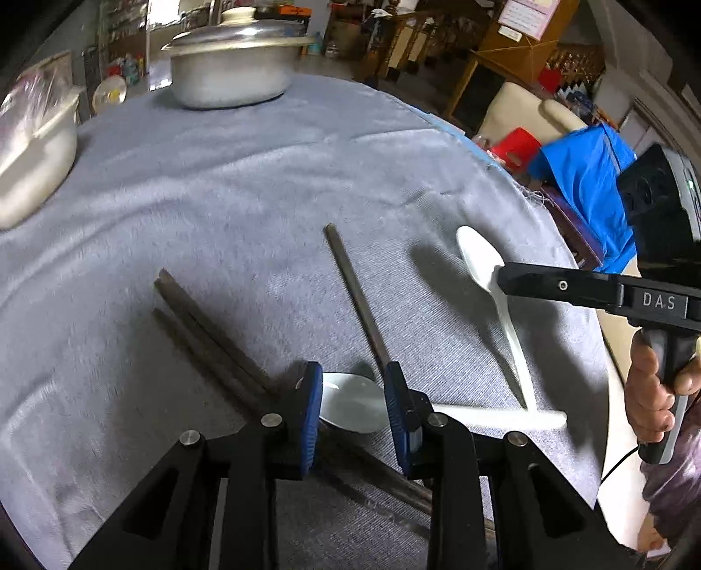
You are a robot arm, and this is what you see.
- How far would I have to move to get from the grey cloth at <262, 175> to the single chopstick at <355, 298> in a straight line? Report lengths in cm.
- 13.2 cm
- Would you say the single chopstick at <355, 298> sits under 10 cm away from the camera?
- No
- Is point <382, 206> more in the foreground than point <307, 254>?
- No
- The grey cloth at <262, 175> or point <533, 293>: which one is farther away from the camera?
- The grey cloth at <262, 175>
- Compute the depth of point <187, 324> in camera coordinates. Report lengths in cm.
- 12.7 cm
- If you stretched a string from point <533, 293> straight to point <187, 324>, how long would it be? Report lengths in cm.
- 19.1 cm
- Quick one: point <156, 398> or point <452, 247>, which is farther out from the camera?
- Point <452, 247>
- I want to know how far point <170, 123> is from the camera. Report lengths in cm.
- 21.8 cm
